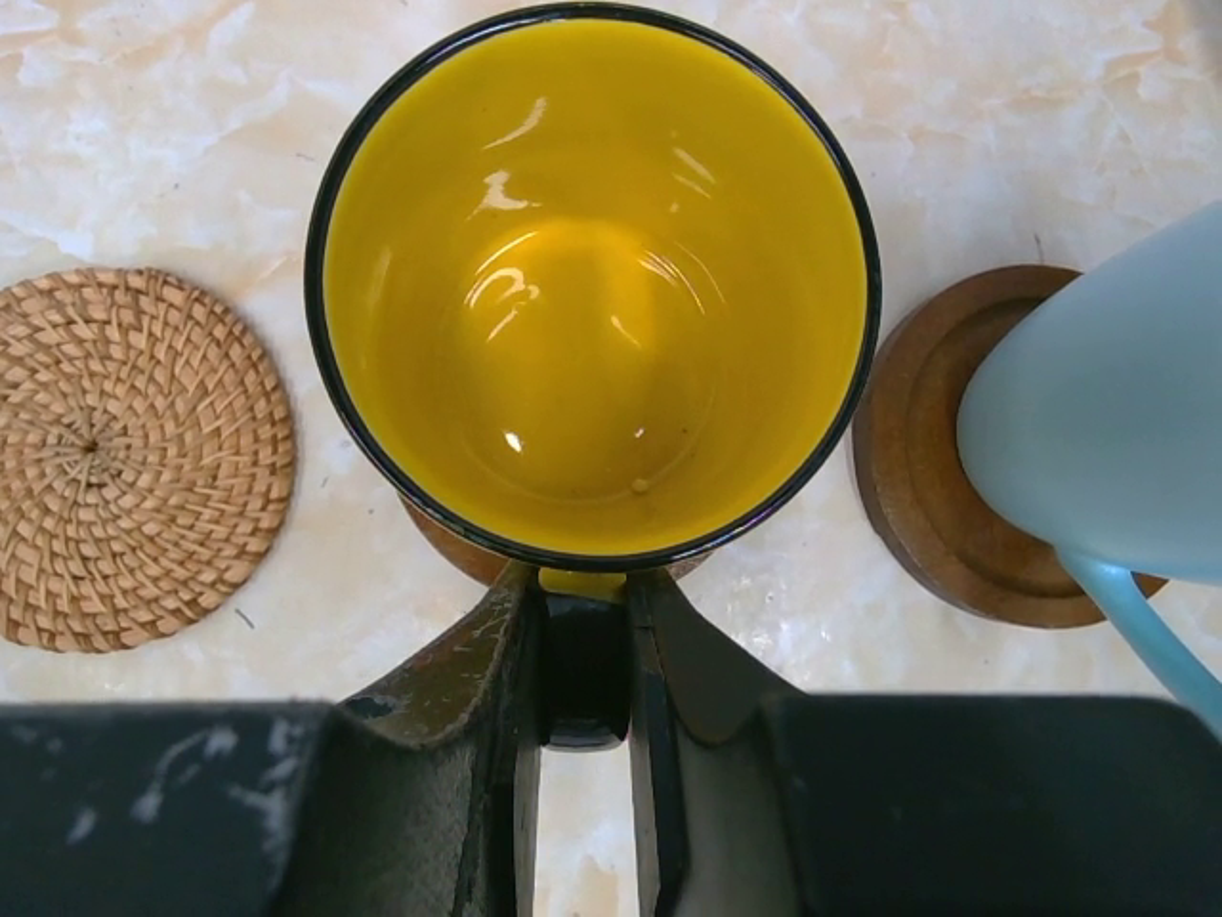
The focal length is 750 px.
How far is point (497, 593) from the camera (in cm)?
11.6
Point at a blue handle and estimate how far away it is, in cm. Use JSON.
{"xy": [1142, 619], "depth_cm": 18.0}
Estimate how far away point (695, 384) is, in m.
0.17
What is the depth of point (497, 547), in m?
0.11
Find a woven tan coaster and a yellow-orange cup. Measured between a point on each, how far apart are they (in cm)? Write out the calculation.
Woven tan coaster: at (134, 459), depth ~ 20.5 cm
Yellow-orange cup: at (594, 285), depth ~ 17.2 cm
Offset across the image ~ 13.4 cm
Depth offset = 20.5 - 17.2 = 3.3 cm
Distance = sqrt(offset across the image**2 + depth offset**2) = sqrt(13.4**2 + 3.3**2) = 13.8 cm
